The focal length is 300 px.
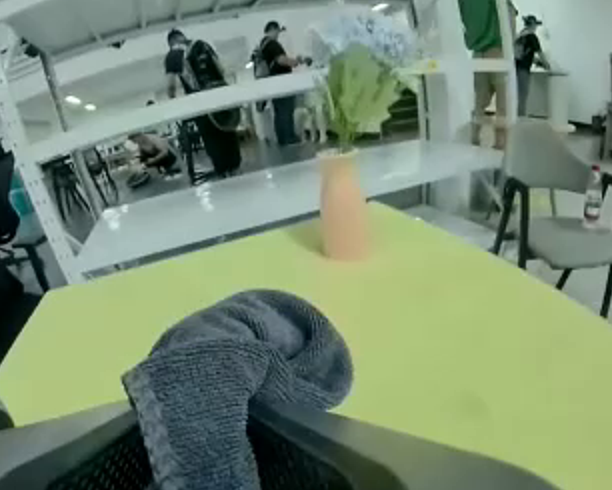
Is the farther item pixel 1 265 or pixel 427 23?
pixel 427 23

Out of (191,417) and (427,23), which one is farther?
(427,23)

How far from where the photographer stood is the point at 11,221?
55.36 inches

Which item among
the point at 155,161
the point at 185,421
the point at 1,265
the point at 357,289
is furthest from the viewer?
the point at 155,161

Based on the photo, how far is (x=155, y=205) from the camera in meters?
1.187

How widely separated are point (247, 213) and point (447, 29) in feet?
5.185

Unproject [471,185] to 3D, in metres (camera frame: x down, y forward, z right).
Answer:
(-0.390, 2.036, 1.114)

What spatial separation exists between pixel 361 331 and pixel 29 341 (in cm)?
40.2

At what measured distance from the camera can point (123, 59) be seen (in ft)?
16.012

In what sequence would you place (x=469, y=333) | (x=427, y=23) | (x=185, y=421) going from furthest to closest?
1. (x=427, y=23)
2. (x=469, y=333)
3. (x=185, y=421)

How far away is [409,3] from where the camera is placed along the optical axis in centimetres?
154.4

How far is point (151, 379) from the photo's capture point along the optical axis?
0.069 meters

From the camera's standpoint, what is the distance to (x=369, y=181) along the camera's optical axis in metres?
1.155

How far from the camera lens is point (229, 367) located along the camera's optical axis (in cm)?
8.0

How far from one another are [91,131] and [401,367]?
848mm

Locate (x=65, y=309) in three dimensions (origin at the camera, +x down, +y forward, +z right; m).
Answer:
(0.095, 0.335, -0.339)

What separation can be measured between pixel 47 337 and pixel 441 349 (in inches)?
17.29

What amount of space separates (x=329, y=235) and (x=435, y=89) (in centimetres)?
177.7

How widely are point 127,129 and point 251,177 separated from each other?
0.777 meters

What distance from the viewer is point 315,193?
3.590 ft

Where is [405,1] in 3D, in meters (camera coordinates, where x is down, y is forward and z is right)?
(-1.346, 1.511, 0.648)

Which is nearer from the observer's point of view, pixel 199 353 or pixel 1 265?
pixel 199 353

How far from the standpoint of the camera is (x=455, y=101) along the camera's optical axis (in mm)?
1701
